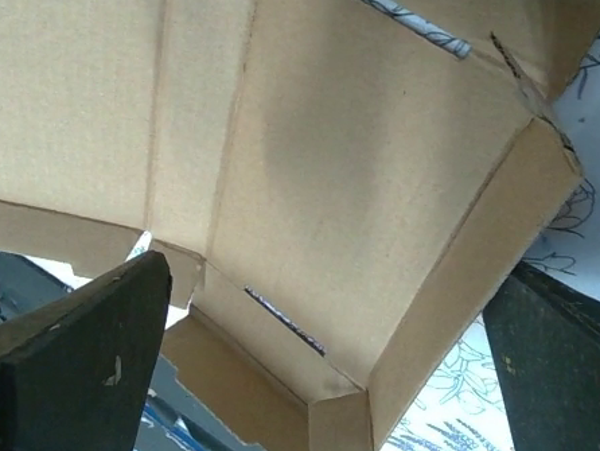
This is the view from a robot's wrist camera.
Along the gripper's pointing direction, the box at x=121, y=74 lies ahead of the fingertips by 2.4 in.
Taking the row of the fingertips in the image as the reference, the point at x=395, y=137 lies above it.
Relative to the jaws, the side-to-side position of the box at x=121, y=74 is 2.5 in left.
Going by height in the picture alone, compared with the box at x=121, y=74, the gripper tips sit lower.
